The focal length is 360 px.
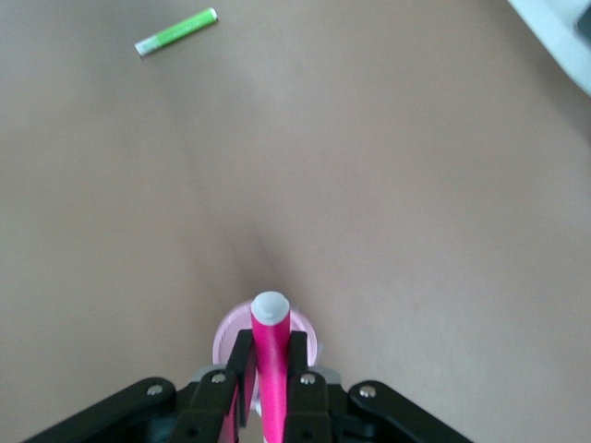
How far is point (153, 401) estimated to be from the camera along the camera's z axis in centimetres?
10.5

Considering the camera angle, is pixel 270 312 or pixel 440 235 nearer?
pixel 270 312

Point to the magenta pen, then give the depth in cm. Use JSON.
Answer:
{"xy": [271, 356], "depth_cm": 14.5}

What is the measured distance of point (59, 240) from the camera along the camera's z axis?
0.473m

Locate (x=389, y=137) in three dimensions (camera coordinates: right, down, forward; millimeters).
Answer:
(115, -107, 450)

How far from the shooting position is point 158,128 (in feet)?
1.635

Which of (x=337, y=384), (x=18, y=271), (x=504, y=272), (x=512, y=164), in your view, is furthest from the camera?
(x=18, y=271)

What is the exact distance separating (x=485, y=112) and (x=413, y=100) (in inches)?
3.49

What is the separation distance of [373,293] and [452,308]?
87 mm

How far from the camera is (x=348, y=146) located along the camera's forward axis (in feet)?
1.490

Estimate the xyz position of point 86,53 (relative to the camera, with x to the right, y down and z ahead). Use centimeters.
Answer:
(-32.9, -26.3, 55.1)

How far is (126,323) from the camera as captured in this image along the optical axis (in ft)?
1.418

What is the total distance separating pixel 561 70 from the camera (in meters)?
0.441

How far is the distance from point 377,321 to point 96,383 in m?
0.337

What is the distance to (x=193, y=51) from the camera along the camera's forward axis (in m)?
0.525

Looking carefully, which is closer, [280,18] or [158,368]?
[158,368]

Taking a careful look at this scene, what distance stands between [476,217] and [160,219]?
1.272 feet

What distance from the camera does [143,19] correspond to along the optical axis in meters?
0.554
